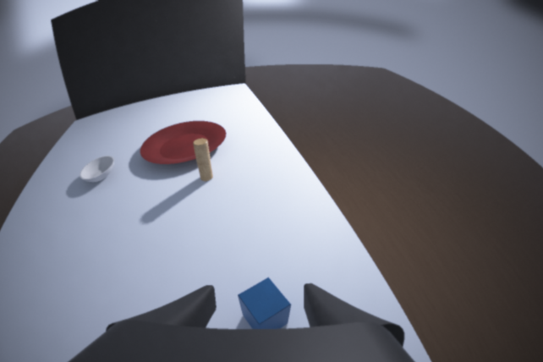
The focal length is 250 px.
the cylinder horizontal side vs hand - left
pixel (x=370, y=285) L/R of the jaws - right
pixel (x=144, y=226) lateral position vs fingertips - left by 8 in
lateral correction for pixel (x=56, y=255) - left
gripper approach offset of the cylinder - 11 in
